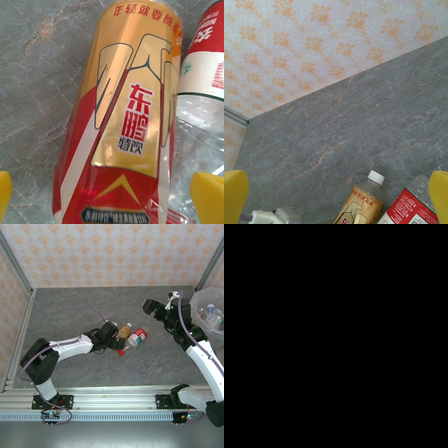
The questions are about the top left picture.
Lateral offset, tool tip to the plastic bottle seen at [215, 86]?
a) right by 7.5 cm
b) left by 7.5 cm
a)
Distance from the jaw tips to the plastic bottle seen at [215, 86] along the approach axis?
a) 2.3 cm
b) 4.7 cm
b)
